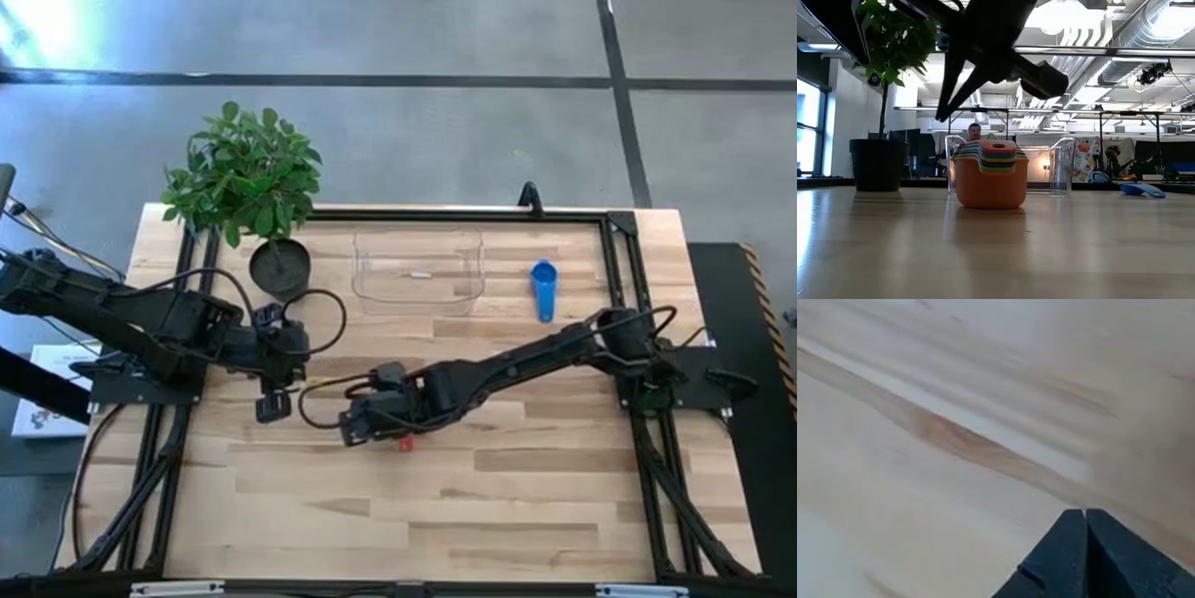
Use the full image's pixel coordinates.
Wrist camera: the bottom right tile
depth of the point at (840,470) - 10.7 inches
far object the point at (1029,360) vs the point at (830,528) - the point at (830,528)
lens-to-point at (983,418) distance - 8.6 inches
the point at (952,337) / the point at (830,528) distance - 5.4 inches
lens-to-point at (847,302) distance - 9.9 inches
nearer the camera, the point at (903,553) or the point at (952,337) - the point at (952,337)
